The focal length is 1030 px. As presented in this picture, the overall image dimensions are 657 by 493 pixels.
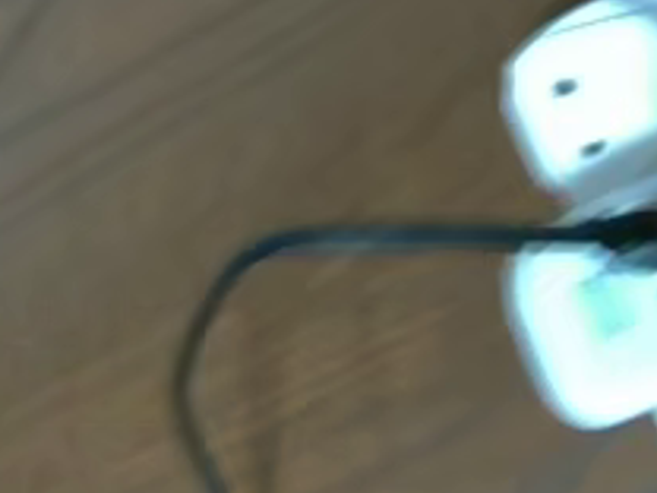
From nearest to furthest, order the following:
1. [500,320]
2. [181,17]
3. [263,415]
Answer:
[500,320] → [263,415] → [181,17]

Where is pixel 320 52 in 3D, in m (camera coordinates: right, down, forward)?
(-0.002, -0.068, 0.364)

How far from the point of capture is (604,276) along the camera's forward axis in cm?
23.9

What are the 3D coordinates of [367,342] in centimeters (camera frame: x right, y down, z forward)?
(1.4, 3.2, 34.1)

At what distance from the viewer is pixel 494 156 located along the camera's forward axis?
0.323 meters

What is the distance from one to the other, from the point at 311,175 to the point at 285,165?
0.012 m

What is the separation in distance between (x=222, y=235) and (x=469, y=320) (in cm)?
10.4

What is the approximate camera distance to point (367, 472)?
33.5cm

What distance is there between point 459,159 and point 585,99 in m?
0.061

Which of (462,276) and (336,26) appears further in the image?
(336,26)

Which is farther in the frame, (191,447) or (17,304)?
(17,304)

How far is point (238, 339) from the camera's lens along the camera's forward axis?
37.0 cm

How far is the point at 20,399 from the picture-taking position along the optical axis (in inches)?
16.79

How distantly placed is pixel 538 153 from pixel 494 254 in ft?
0.154

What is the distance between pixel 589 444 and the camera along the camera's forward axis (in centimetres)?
29.6

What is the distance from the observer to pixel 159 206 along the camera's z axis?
1.299ft

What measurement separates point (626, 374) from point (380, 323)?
0.114 meters

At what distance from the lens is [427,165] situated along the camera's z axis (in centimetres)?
33.5

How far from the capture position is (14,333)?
432 mm

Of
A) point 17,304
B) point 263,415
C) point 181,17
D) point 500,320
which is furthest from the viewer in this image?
point 17,304

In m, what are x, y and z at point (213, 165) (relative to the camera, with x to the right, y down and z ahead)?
(-0.042, -0.030, 0.385)

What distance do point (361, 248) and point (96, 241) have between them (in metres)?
0.123

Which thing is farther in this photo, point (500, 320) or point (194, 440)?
point (194, 440)
